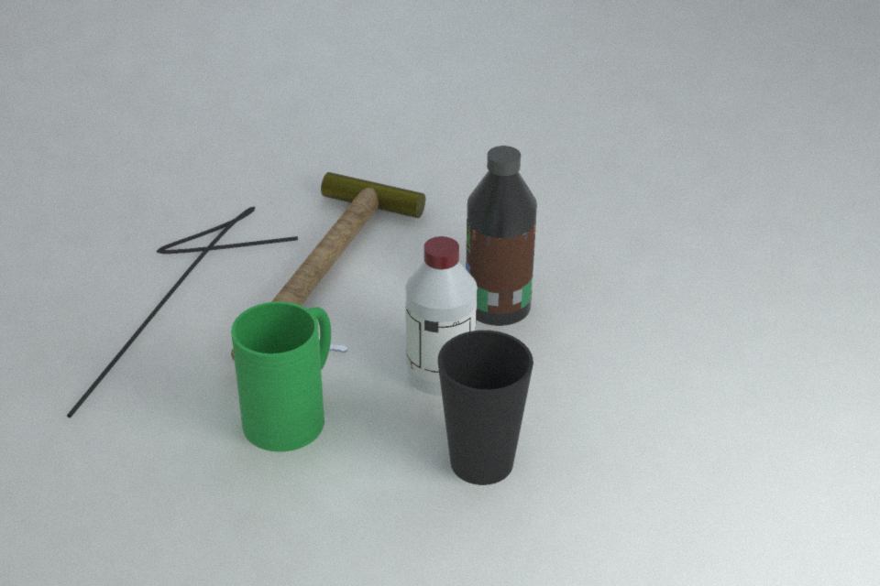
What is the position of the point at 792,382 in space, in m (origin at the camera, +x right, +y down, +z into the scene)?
(0.318, 0.081, 1.203)

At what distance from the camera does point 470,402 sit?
3.387 ft

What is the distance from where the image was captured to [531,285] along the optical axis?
1262mm

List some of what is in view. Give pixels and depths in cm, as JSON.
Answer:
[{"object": "bottle", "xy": [501, 240], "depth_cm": 120.4}, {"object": "hammer", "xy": [346, 227], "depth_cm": 135.1}]

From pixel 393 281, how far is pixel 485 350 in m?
0.25

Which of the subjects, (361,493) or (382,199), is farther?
(382,199)

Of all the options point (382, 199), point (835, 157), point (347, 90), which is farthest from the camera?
point (347, 90)

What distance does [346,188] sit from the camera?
1413 mm

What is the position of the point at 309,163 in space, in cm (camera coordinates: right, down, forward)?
(-14.6, -14.5, 149.1)

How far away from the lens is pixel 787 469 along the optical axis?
111.6 centimetres

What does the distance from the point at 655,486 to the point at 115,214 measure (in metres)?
0.65

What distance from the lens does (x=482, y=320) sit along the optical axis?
1.27 metres

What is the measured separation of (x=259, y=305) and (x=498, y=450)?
23.3 centimetres

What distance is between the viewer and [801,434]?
3.771 ft

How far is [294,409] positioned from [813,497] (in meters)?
0.43

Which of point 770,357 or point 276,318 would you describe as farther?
point 770,357

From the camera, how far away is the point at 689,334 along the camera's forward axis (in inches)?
49.45

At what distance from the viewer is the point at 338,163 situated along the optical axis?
149.2cm
